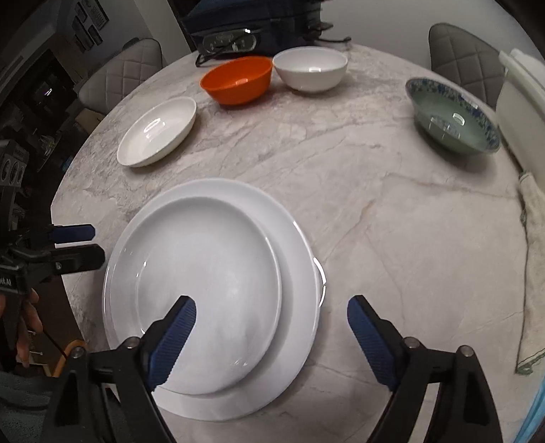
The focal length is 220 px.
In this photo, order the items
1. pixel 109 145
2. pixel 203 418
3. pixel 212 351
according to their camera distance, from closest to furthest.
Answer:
pixel 203 418, pixel 212 351, pixel 109 145

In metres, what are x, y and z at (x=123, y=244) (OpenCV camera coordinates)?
(-0.160, 0.022, 0.194)

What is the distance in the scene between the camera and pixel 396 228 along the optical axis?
179mm

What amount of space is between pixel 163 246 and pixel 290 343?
15.1cm

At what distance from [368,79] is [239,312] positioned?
1.318 feet

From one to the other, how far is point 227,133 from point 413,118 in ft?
0.87

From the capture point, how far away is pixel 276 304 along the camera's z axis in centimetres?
14.7

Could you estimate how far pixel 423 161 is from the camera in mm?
206

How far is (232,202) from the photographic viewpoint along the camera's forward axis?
0.19 m

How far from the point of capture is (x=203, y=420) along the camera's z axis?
11.3 centimetres

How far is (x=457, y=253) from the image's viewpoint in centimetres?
15.5

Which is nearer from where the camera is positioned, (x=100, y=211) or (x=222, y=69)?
(x=100, y=211)

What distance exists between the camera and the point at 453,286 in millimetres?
144

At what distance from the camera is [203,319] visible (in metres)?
0.17

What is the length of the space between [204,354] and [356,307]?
0.14 m

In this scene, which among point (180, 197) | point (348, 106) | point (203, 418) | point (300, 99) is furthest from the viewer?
point (300, 99)

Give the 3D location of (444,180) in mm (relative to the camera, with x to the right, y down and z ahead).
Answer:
(197, -51, 190)

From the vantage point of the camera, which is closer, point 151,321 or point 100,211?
point 151,321

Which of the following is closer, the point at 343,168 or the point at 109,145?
the point at 343,168

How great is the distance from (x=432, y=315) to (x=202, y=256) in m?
0.22

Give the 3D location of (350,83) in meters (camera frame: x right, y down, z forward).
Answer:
(0.127, -0.230, 0.291)

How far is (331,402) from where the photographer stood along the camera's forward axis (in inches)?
4.91

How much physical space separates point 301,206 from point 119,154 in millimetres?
297
